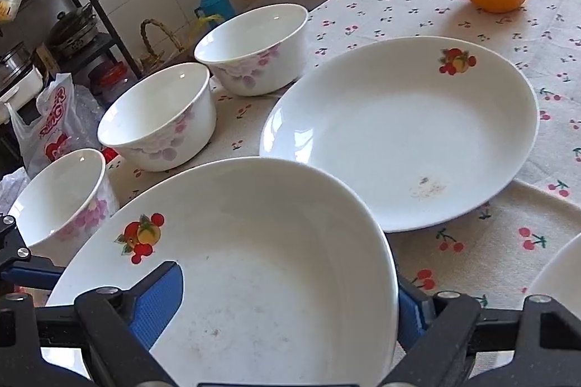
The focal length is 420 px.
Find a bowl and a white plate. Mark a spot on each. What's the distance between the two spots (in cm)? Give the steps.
Bowl: pixel (268, 56), depth ~ 33.2 cm
White plate: pixel (424, 142), depth ~ 27.0 cm
Offset across the image ~ 13.0 cm
Depth offset = 33.2 - 27.0 = 6.2 cm
Distance = sqrt(offset across the image**2 + depth offset**2) = sqrt(13.0**2 + 6.2**2) = 14.4 cm
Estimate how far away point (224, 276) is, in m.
0.177
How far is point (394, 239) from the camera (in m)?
0.226
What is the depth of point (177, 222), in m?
0.204
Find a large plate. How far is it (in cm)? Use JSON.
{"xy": [290, 285], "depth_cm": 15.9}
